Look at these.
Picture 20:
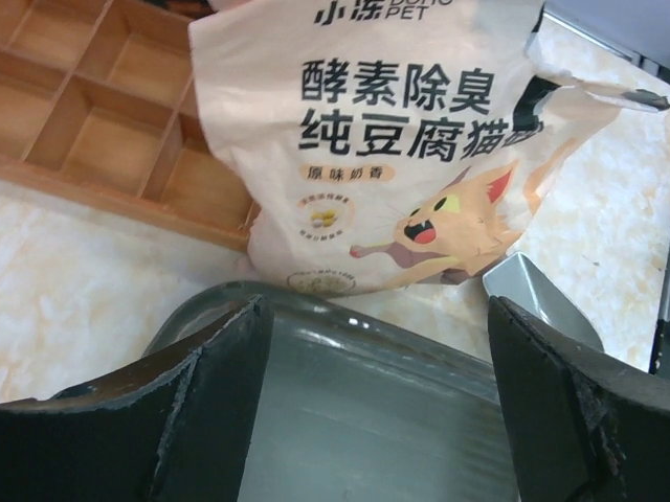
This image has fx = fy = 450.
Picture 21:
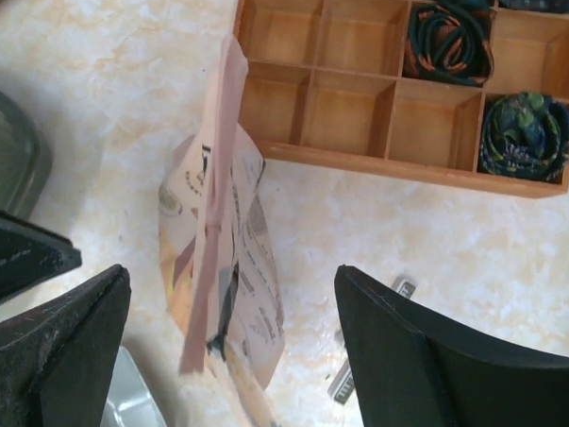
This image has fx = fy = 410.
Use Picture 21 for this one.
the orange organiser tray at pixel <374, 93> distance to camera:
45 cm
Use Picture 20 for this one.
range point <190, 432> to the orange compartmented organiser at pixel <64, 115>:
38 cm
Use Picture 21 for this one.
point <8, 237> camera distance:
23 cm
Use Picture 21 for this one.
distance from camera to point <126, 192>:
45 cm
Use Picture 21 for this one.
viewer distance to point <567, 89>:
43 cm
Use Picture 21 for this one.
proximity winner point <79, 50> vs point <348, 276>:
point <348, 276>
